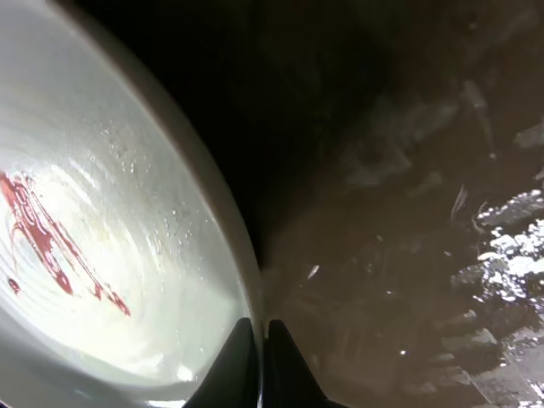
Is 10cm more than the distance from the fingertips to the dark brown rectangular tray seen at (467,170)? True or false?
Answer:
True.
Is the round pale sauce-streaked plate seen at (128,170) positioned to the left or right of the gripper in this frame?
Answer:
Pretty sure it's left.
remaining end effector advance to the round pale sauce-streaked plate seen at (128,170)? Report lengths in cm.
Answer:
Approx. 1.8cm.
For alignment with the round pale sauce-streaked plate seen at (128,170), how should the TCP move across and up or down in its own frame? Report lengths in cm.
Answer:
The gripper should go 3.4cm to the left and 3.9cm up.
